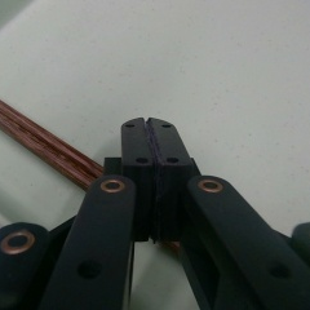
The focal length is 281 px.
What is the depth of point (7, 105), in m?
0.12
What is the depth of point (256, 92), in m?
0.13
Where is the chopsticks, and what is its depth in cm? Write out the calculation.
Pixel: (16, 129)
Endpoints: (9, 134), (23, 113)
Span in pixels = sqrt((23 - 9)^2 + (134 - 113)^2) = 25 px
Real span ≈ 1.0 cm
Depth = focal length * real span / span in pixels = 281 * 1.0 / 25 = 11.2 cm
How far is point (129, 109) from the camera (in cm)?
12.5
